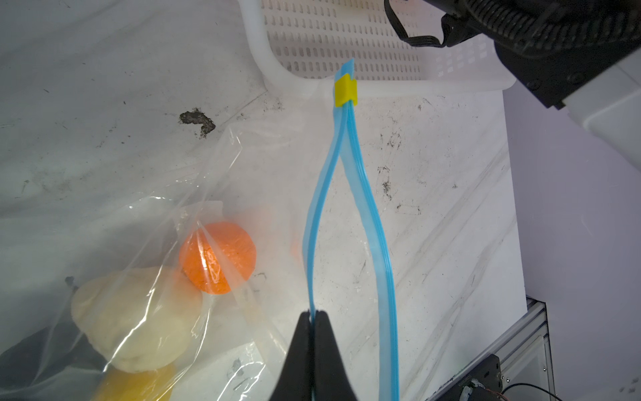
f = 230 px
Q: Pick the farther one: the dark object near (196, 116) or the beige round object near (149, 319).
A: The dark object
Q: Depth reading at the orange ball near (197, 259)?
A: About 201 mm
